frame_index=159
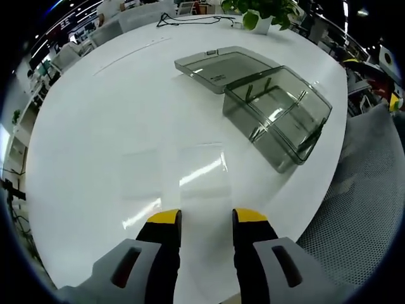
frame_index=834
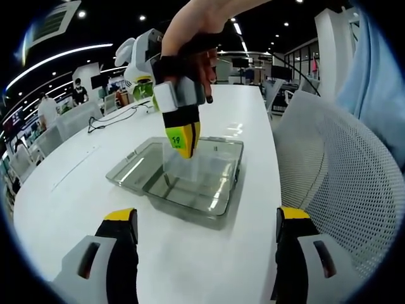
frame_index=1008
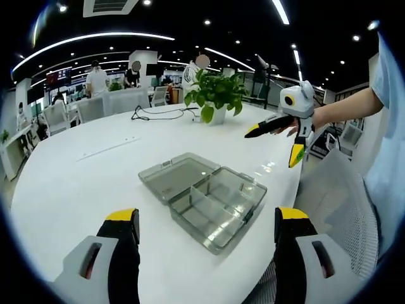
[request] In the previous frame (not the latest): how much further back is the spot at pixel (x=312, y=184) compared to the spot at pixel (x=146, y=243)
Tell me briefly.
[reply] Depth difference is 0.048m.
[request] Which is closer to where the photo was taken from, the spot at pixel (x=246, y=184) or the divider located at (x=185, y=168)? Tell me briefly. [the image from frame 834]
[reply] The divider located at (x=185, y=168) is closer to the camera.
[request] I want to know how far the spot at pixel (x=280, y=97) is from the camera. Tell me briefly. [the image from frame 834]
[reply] It's 2.366m away.
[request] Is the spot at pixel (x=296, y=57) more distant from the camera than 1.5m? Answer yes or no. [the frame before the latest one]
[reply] yes
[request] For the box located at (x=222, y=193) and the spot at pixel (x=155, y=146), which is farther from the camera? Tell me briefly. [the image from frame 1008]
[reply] Looks like the spot at pixel (x=155, y=146).
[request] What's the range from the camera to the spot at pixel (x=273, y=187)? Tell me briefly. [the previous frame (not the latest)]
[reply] About 0.205m from the camera.
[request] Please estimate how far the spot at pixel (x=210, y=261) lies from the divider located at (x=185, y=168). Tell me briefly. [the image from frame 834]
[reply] The distance is about 0.130m.
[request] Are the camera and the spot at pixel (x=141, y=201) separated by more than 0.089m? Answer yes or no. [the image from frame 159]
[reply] yes
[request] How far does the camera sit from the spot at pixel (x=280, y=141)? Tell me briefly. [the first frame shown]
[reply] Somewhere near 0.110m.
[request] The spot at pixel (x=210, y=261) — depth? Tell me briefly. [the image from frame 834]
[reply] Depth: 0.117m.
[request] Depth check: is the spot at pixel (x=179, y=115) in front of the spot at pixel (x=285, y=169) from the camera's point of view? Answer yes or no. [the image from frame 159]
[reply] no
